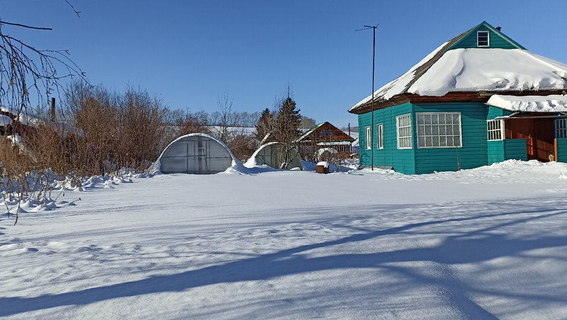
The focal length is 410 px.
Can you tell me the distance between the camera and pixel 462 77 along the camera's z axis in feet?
47.1

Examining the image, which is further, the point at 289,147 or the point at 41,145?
the point at 289,147

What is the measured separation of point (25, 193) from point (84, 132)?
6.41 metres

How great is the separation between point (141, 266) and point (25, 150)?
8.80 metres

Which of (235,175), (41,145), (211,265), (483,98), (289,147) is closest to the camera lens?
(211,265)

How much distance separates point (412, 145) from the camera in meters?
14.3

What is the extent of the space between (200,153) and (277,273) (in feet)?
54.3

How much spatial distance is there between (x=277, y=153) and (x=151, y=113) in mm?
7018

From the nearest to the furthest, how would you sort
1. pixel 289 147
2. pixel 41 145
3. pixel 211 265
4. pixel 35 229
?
pixel 211 265, pixel 35 229, pixel 41 145, pixel 289 147

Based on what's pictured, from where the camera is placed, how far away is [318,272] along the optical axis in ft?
9.42

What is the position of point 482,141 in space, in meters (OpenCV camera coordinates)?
(7.02, -0.66, 14.33)

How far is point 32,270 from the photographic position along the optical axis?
3.14m

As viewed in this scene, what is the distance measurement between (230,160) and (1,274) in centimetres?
1602

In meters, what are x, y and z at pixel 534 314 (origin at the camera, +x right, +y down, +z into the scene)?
(1.44, 0.88, 2.34)

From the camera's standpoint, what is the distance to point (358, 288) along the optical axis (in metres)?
2.60

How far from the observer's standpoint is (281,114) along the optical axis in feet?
75.8

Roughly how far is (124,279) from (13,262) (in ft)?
3.99

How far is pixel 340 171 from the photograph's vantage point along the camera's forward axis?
718 inches

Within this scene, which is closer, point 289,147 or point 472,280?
point 472,280

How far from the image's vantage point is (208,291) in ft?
8.52

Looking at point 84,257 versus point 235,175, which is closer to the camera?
point 84,257

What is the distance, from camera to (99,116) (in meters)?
14.9

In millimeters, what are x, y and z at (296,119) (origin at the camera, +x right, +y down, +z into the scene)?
(773, -2404, 24252)
